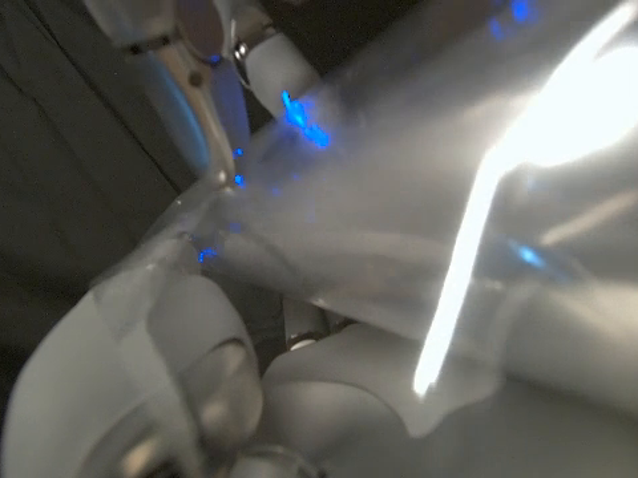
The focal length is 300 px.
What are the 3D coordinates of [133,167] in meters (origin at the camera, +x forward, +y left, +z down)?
(0.519, 0.331, -0.116)

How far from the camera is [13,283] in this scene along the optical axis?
0.467m

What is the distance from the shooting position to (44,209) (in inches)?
19.28

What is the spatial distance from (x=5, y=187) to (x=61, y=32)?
279 mm

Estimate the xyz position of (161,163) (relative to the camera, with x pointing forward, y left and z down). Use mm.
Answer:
(526, 284, -124)

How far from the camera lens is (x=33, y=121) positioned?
1.662 feet

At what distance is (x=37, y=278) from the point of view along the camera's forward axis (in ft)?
1.552

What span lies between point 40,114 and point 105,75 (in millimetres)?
128

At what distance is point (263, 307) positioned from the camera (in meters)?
0.515

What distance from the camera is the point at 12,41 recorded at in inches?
20.48

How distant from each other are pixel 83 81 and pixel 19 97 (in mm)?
108

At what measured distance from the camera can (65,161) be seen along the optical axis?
19.88 inches

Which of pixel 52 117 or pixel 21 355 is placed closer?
pixel 21 355

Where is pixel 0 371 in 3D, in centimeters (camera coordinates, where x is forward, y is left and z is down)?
(44.7, 50.5, 19.3)

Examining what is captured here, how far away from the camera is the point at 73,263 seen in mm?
484

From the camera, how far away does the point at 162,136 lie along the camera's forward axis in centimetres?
53.3

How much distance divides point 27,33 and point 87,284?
1.434ft

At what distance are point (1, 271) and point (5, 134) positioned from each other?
21.8cm

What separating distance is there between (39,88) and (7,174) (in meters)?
0.152
